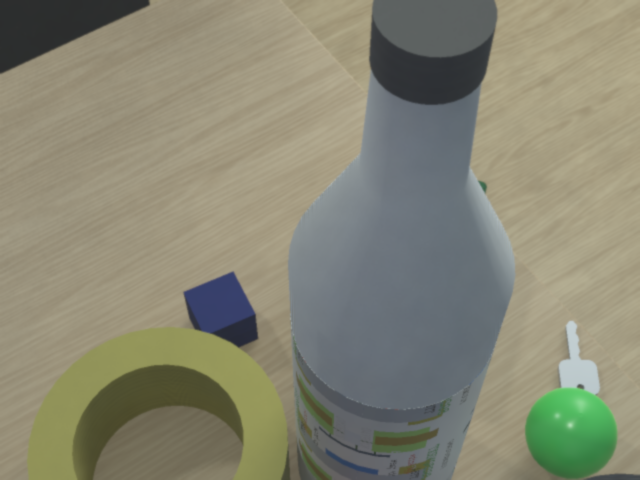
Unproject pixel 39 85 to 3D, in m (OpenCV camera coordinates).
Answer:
(-0.173, -0.095, 0.624)

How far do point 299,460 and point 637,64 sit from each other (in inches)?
54.86

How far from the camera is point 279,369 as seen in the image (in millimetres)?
521

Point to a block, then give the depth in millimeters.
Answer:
[222, 310], 507 millimeters

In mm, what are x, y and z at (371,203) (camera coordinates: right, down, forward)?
(15, -10, 290)

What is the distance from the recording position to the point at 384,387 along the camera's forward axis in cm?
33.4

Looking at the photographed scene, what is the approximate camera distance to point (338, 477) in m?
0.422

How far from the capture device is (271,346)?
0.528m

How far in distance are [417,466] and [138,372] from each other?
14.5 cm

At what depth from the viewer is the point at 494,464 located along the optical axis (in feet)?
1.619

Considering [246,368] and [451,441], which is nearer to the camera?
[451,441]

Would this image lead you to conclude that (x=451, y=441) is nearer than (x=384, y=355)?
No

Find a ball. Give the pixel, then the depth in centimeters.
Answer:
(571, 433), 45.9 centimeters

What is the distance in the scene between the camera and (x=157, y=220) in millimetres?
570

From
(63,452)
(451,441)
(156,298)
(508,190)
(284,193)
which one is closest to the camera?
(451,441)

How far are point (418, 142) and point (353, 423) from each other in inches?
5.55

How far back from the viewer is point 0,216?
0.571 metres

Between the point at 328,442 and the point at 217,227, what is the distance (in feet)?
0.660

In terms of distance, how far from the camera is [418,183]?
0.275 metres
